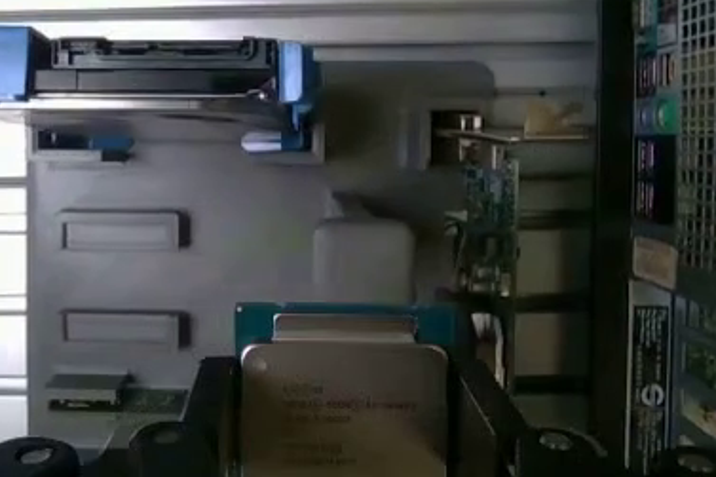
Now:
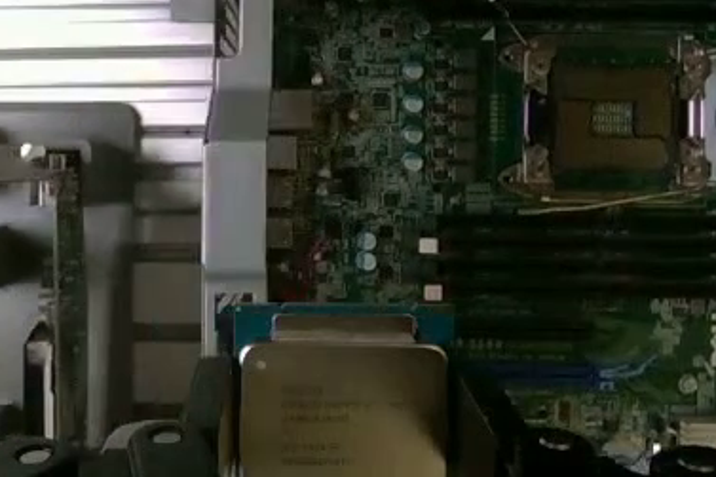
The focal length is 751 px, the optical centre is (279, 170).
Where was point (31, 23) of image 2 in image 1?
out of view
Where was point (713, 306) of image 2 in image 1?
out of view
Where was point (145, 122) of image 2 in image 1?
[497, 82]
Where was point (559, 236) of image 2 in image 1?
out of view
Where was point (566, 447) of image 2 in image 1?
on the gripper
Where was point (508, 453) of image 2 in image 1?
on the gripper
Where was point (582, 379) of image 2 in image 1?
out of view
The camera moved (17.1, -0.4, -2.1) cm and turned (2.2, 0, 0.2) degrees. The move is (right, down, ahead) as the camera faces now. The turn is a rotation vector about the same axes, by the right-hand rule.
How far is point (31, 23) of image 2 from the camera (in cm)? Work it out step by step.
Same point in image 1: out of view, so can't triangulate
Depth ≈ 37.2 cm
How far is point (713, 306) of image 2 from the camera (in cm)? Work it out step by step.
Same point in image 1: out of view, so can't triangulate
Depth ≈ 34.2 cm
